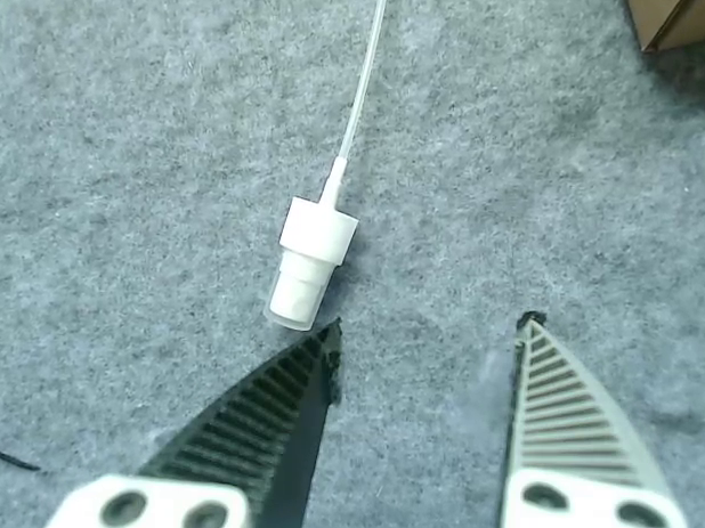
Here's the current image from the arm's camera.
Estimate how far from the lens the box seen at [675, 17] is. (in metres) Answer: Depth: 0.145 m.
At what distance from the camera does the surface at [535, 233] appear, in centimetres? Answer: Estimated at 16.8 cm.
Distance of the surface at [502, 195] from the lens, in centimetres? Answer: It's roughly 17.1 cm from the lens.
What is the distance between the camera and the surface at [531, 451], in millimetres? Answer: Around 86 mm.
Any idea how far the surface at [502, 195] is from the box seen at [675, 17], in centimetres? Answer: My estimate is 6.8 cm.
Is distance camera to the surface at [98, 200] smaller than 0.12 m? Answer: No
